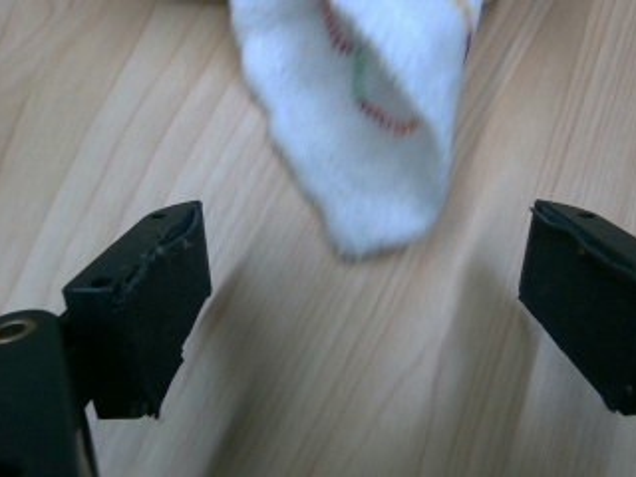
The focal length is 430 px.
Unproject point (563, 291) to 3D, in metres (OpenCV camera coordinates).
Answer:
(0.048, 0.010, 0.081)

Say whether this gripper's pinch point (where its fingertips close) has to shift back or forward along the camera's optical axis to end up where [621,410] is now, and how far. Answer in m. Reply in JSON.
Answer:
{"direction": "back", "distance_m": 0.042}

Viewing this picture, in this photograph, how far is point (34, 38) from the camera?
139mm

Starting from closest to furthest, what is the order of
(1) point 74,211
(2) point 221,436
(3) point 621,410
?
(3) point 621,410, (2) point 221,436, (1) point 74,211

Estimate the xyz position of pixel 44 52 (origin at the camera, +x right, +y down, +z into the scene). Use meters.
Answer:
(-0.085, -0.058, 0.137)

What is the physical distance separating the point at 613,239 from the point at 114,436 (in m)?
0.11

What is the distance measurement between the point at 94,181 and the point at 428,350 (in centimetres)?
9.8

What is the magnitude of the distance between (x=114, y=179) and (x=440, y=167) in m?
0.09

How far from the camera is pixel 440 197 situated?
11.4cm

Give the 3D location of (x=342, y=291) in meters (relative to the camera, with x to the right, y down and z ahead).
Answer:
(0.006, 0.013, 0.106)

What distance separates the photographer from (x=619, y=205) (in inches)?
4.43

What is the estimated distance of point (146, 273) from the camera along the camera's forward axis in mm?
70

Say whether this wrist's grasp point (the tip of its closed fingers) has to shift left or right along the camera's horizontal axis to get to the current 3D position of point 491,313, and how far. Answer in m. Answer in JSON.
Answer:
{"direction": "right", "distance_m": 0.027}

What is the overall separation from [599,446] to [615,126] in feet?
0.29

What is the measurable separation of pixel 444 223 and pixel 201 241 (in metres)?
0.06

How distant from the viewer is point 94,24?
141 mm

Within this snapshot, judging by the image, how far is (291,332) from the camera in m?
0.10

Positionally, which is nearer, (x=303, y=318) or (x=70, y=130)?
(x=303, y=318)

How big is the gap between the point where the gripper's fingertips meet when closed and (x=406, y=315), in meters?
0.02

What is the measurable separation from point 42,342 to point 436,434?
0.254ft

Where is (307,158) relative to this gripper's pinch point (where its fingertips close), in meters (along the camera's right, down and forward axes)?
(-0.018, -0.029, 0.007)

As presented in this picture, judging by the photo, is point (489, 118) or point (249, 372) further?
point (489, 118)

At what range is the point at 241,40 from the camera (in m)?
0.13

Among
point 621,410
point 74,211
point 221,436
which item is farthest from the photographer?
point 74,211

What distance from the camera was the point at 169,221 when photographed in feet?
0.28

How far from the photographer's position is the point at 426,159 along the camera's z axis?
11.6cm

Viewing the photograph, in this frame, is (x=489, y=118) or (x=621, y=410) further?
(x=489, y=118)
